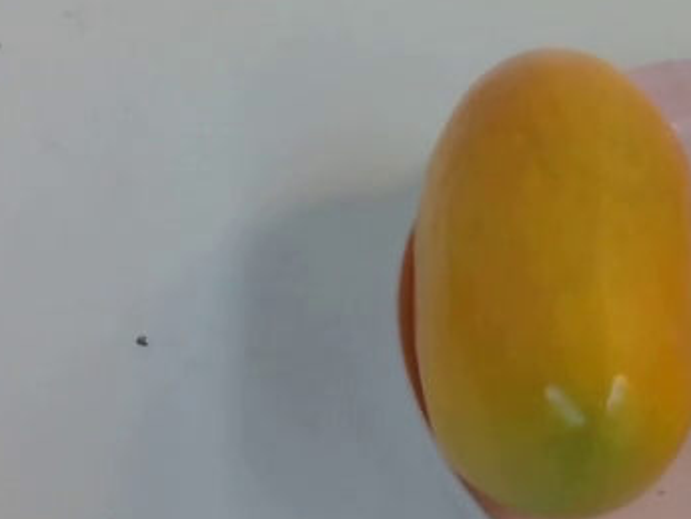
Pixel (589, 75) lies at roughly 0.23 m from the camera.
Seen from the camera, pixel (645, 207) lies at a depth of 0.20 m.
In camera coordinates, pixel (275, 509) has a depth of 0.25 m.
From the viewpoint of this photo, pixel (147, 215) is 0.31 m away.
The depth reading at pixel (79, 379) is 0.28 m.
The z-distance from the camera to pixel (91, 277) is 0.30 m.
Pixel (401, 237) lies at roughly 0.30 m from the camera.
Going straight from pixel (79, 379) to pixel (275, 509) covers 0.06 m.
